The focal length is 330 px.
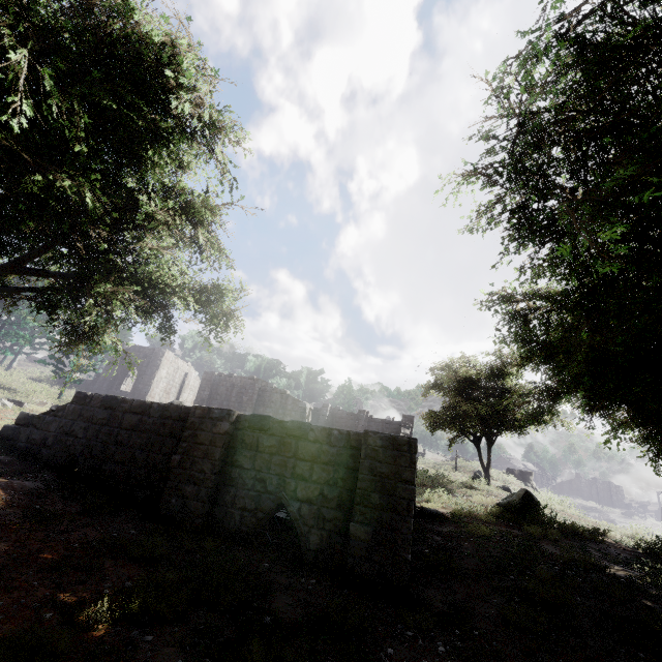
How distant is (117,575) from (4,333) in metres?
31.9

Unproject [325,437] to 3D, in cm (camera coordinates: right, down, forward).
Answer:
(-15, 278, 868)

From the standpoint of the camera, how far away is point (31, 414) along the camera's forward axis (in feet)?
35.8

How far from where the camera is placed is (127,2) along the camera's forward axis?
4.64 metres

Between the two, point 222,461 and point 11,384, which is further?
point 11,384

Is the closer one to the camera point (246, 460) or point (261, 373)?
point (246, 460)

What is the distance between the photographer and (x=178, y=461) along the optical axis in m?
8.84

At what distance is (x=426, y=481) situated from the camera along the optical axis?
18.2 metres

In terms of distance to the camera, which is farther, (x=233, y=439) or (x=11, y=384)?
(x=11, y=384)

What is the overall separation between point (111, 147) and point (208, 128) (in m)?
2.48

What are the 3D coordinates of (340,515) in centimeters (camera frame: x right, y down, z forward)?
(23, 438, 785)

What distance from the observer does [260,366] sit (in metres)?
73.9

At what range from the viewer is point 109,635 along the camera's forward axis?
4.18 meters

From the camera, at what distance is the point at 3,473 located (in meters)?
8.41

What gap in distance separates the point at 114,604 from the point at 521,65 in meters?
7.91

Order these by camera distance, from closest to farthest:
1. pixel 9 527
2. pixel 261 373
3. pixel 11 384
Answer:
1. pixel 9 527
2. pixel 11 384
3. pixel 261 373

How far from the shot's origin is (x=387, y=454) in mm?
7848

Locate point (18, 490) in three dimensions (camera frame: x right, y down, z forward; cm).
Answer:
(-735, 375, 778)

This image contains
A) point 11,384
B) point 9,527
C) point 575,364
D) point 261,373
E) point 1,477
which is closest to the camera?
point 575,364

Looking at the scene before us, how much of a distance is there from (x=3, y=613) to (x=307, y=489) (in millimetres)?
5416

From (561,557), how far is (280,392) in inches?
986

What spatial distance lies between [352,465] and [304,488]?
132cm

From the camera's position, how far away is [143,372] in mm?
33812
